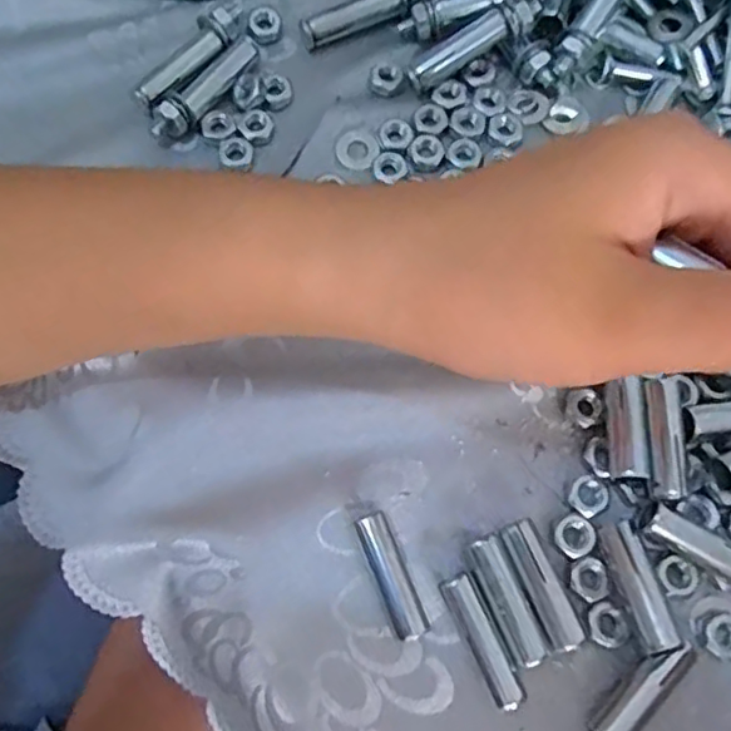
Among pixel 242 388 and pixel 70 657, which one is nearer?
pixel 242 388

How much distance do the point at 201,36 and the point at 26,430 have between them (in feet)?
0.546

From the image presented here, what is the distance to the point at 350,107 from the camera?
28.1 cm

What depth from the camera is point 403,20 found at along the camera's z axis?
0.285 meters

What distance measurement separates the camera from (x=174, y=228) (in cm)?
18.0

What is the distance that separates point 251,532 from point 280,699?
50 mm

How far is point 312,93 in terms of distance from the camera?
0.922 ft

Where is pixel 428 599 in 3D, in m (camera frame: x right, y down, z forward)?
(0.019, 0.074, 0.227)

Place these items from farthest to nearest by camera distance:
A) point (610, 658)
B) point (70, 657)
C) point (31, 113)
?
point (70, 657) > point (31, 113) > point (610, 658)

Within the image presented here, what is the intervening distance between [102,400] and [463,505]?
12.9cm

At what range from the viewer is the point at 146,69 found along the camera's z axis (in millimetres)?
271

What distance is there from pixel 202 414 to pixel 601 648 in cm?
14.7

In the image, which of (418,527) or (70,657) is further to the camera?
(70,657)

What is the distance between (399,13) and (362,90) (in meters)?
0.036

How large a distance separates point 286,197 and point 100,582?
14.7 cm

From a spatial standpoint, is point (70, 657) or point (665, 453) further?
point (70, 657)

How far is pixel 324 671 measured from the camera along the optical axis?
0.718 ft

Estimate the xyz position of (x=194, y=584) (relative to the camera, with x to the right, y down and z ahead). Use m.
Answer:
(-0.056, 0.071, 0.226)

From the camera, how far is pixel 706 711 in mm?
225

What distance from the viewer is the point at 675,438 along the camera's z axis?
23.2cm

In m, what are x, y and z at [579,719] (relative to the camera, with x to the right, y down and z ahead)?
(0.064, 0.106, 0.220)

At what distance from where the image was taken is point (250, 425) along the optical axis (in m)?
0.238

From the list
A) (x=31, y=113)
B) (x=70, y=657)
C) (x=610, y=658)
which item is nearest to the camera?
(x=610, y=658)
